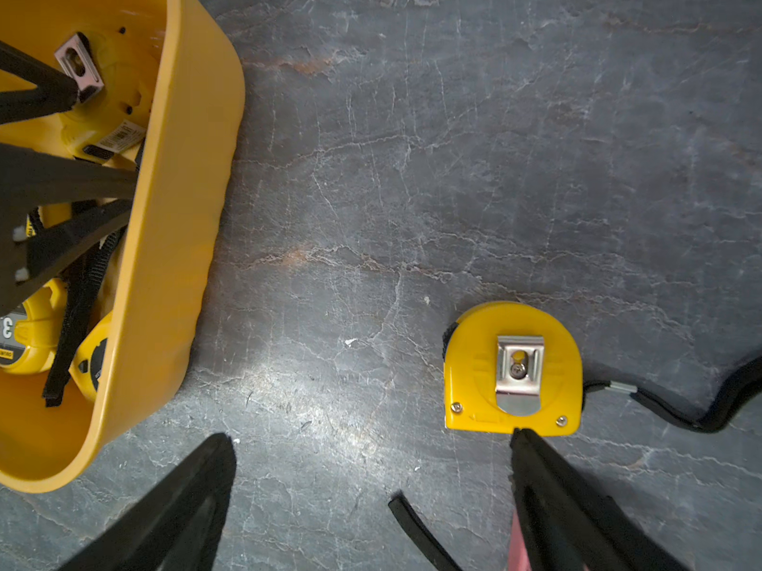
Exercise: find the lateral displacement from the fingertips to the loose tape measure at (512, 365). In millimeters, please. Right: 62 millimeters
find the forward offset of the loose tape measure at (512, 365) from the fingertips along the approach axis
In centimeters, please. About 4.7 centimeters
